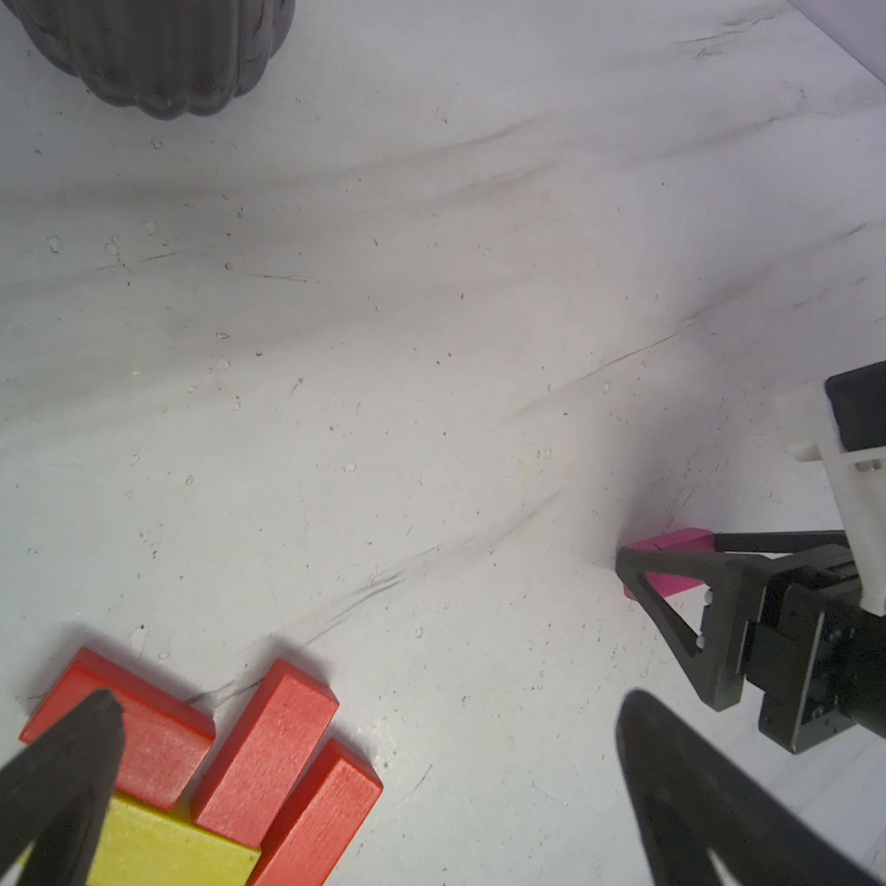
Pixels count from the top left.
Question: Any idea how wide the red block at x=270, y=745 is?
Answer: Approx. 3.3 centimeters

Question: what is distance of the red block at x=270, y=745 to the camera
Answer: Approx. 19.9 centimeters

